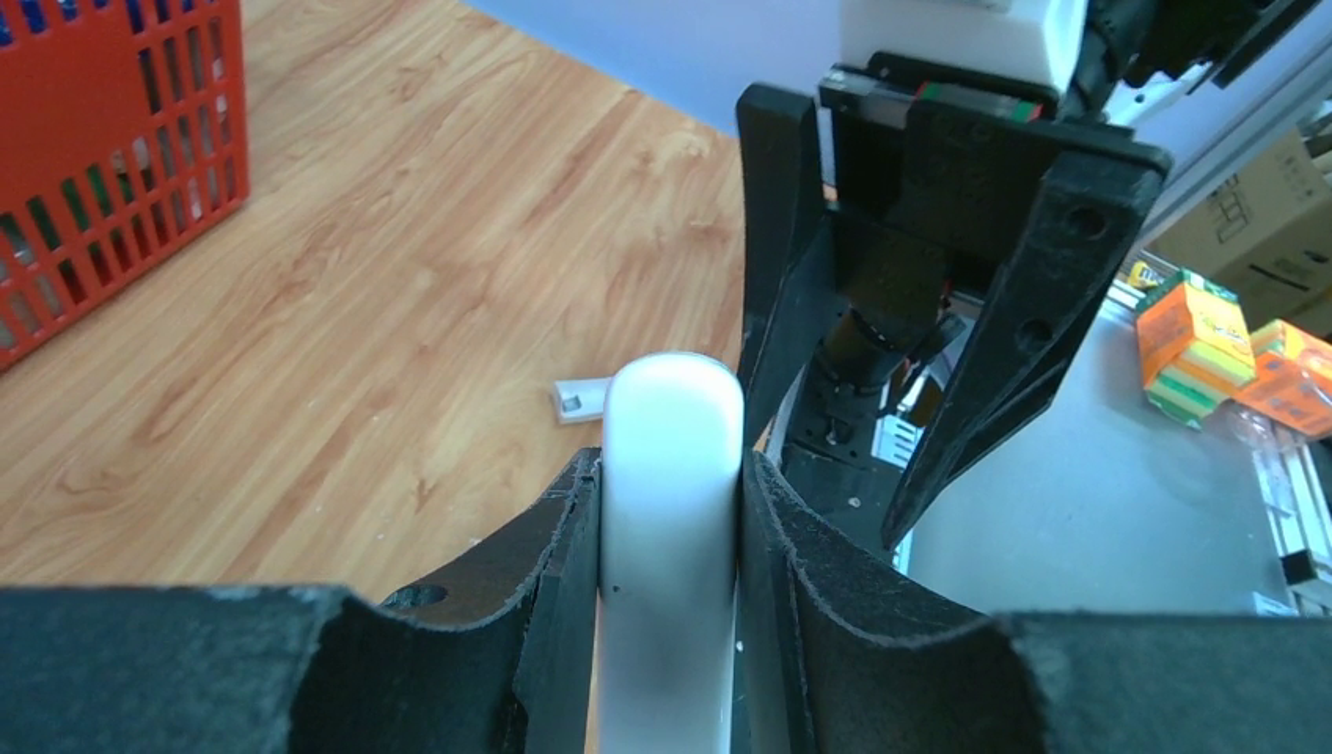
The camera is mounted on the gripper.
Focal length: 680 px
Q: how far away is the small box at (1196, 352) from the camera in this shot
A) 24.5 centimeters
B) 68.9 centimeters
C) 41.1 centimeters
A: B
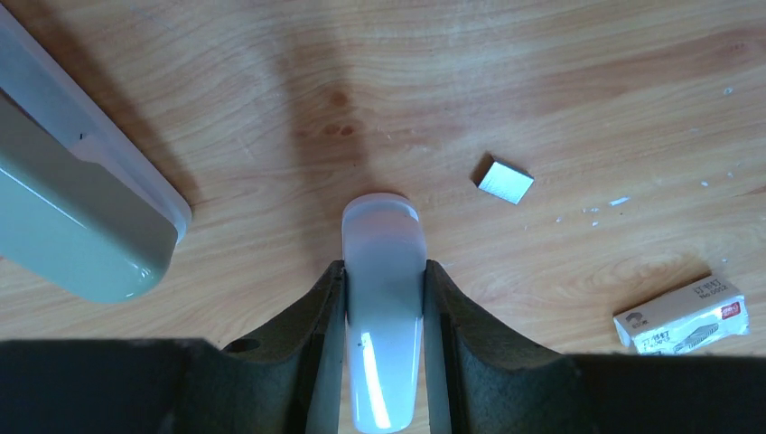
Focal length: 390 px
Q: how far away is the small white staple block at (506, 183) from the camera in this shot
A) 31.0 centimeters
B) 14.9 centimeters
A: B
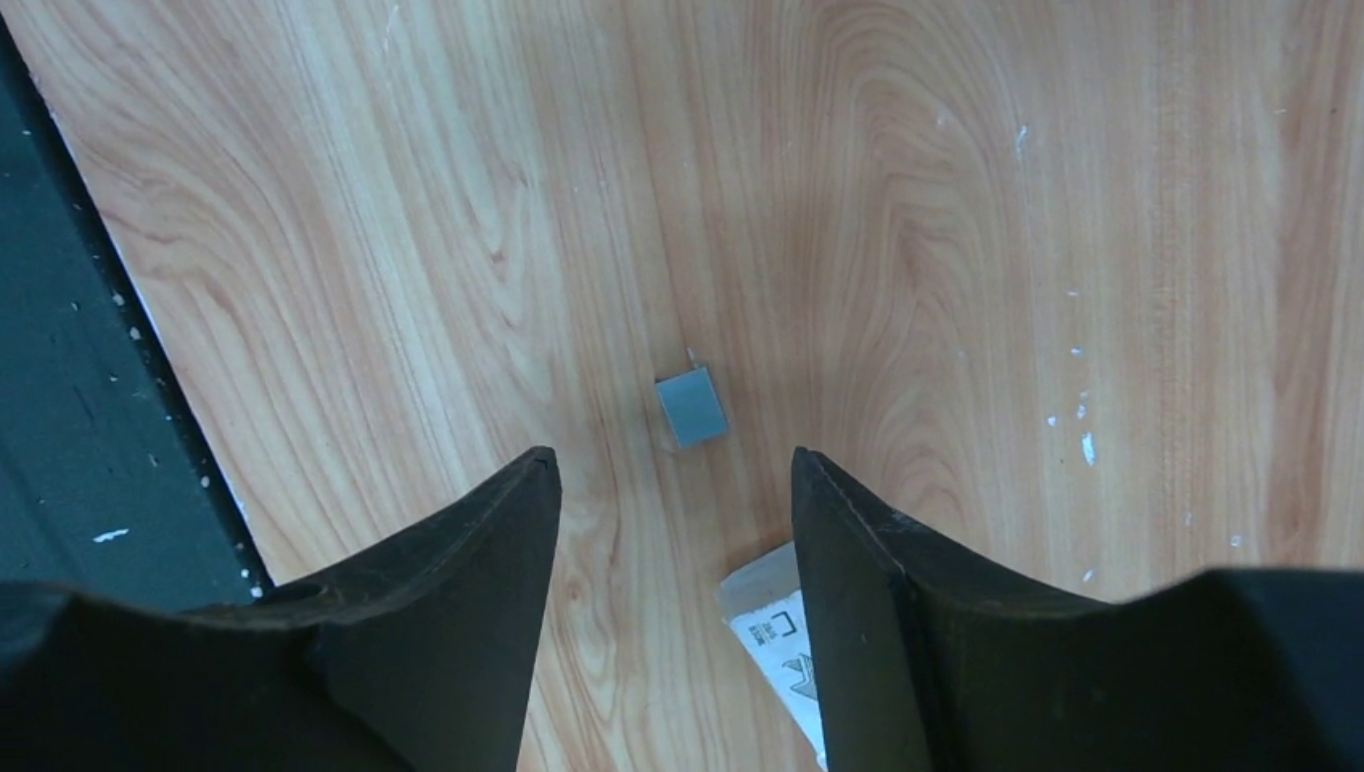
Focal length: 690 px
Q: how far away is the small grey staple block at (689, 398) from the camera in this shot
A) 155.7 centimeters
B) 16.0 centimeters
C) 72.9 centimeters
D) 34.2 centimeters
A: B
